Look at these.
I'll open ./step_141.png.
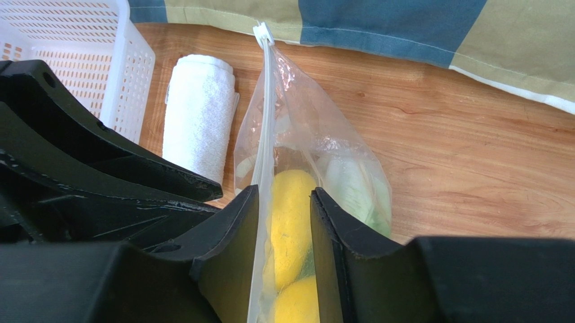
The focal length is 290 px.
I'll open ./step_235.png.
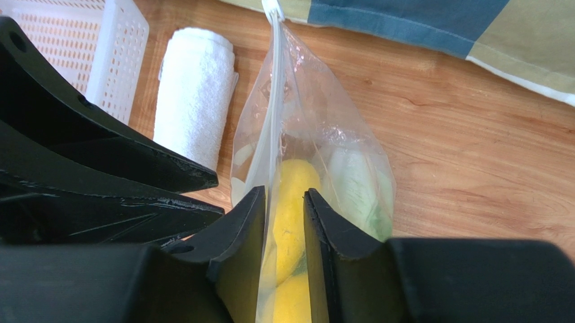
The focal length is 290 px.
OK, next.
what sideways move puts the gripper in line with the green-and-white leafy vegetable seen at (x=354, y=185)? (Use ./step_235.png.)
6.7 centimetres to the right.
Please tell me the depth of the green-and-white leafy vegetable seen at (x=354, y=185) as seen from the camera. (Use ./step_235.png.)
Approximately 27.3 centimetres.
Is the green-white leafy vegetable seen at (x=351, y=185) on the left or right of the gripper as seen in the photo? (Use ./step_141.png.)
Right.
